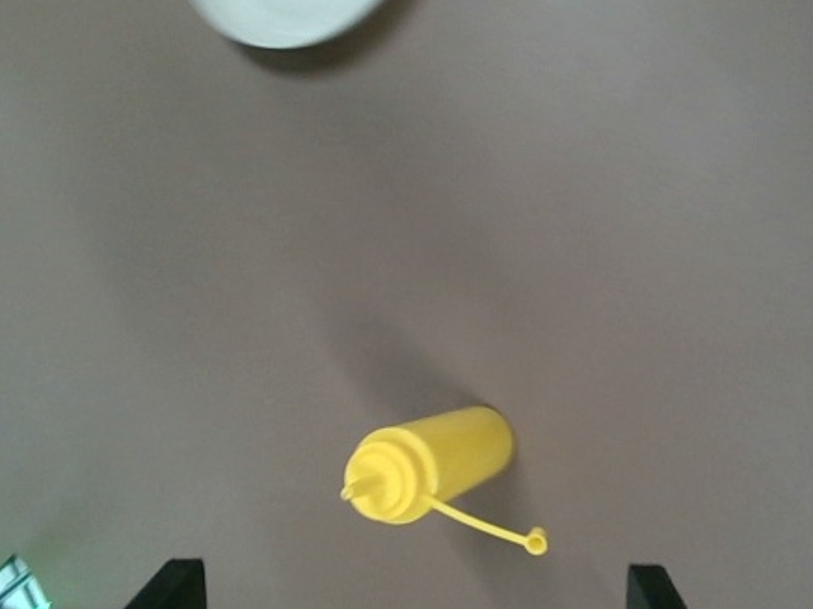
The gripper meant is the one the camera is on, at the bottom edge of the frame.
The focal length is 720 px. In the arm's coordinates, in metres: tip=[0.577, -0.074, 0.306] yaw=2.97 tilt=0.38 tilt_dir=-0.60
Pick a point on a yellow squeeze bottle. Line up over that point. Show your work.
Yellow squeeze bottle: pixel (410, 468)
Spot straight below the gripper: (618, 429)
Gap right in the image ≈ -0.084 m
Gap up in the image ≈ -0.007 m
Image right, in the arm's axes = (cos(yaw), sin(yaw)) = (cos(2.97), sin(2.97)) = (-0.985, 0.171)
Image up, in the arm's axes = (-sin(yaw), cos(yaw)) = (-0.171, -0.985)
Move = gap right × image right + gap up × image up = -0.084 × (-0.985, 0.171) + (-0.007) × (-0.171, -0.985) = (0.084, -0.007) m
Goal = tip + move = (0.577, -0.074) + (0.084, -0.007) = (0.661, -0.081) m
Length of the move = √(0.084² + (-0.007)²) = 0.084 m
Already lined up (within 0.02 m)? 0.084 ≥ 0.02, so no
